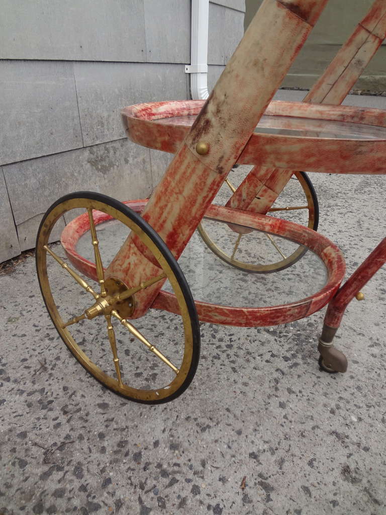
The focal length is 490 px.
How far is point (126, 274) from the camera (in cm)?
71.4
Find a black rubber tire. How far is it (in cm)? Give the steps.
Position in the image: (172, 265)
Endpoints: (91, 191), (192, 380)
Apparent span = √((192 − 91)² + (380 − 191)²) = 214 px
Actual span ≈ 27.4 cm
Depth = focal length × actual span / apparent span = 490 × 27.4 / 214 = 62.7 cm
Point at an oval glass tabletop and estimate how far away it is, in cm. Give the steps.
Position in the image: (224, 273)
Endpoints: (78, 240), (325, 281)
Apparent span = √((325 − 78)² + (281 − 240)²) = 250 px
Actual span ≈ 51.6 cm
Depth = focal length × actual span / apparent span = 490 × 51.6 / 250 = 101.1 cm
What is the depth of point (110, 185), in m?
1.41
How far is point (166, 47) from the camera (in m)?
1.44
